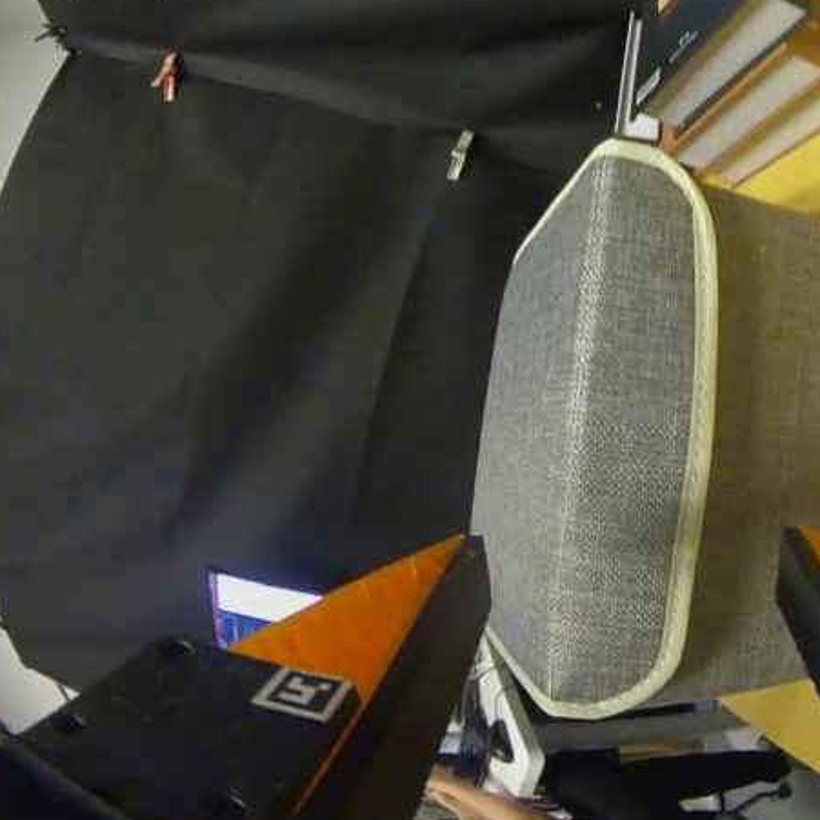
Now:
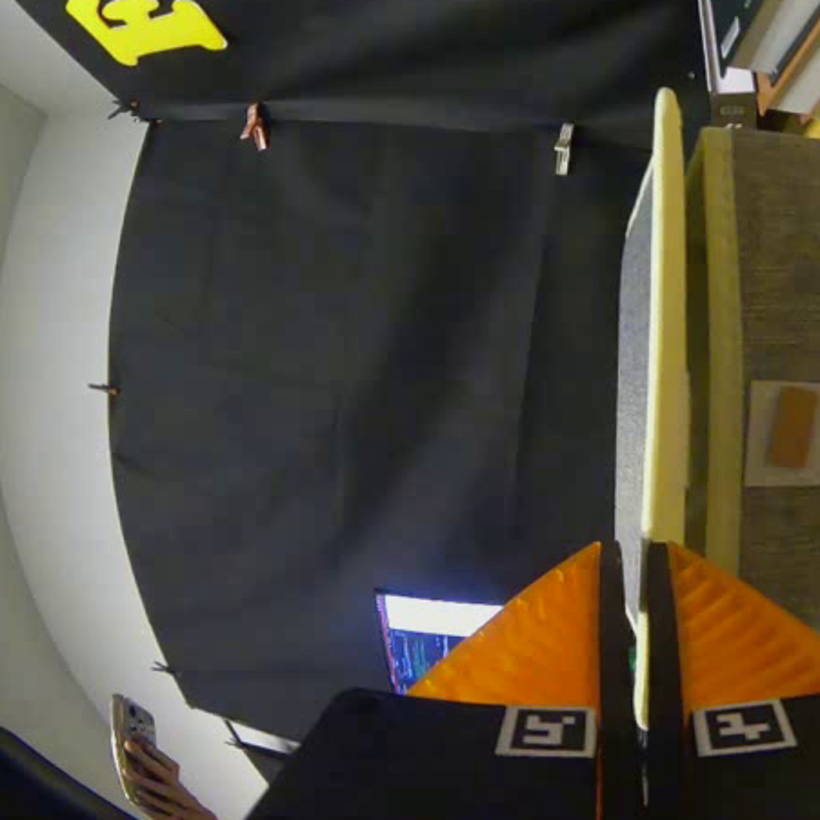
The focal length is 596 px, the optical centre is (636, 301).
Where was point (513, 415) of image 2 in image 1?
[360, 409]
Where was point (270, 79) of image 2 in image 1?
[196, 31]
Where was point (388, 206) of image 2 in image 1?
[276, 181]
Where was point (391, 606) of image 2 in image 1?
[223, 586]
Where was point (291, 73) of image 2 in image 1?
[219, 30]
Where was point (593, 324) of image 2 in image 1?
[451, 330]
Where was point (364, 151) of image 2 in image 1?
[266, 122]
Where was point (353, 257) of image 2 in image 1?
[232, 227]
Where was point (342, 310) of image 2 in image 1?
[212, 279]
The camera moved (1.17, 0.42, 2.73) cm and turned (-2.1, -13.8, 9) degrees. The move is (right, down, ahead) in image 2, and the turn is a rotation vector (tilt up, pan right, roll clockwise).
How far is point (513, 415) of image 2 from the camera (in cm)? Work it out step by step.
Same point in image 1: (360, 409)
Lens distortion: too large to triangulate
Depth: about 111.6 cm
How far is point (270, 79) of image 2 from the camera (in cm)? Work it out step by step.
Same point in image 1: (196, 31)
Lens distortion: too large to triangulate
Depth: about 105.6 cm
